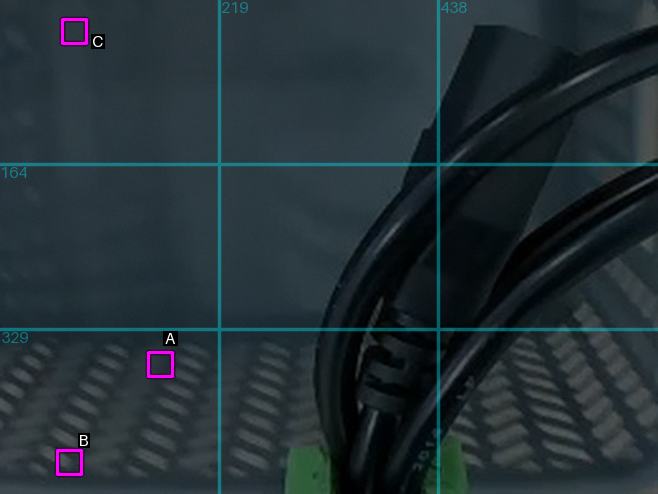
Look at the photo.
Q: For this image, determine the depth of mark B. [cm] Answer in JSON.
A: {"answer_cm": 30.3}
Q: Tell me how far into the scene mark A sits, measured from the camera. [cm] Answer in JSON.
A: {"answer_cm": 37.7}
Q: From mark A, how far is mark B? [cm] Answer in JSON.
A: {"answer_cm": 8.1}
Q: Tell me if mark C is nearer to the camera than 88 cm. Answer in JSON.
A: {"answer": true}
